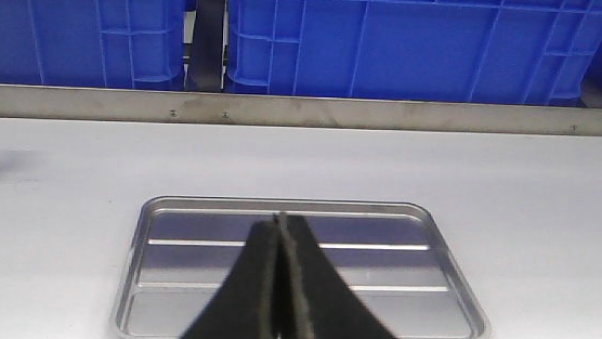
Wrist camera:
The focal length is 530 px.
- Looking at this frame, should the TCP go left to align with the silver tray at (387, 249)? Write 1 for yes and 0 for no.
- 0
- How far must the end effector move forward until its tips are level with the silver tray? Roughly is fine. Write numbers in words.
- two hundred fifty-three millimetres
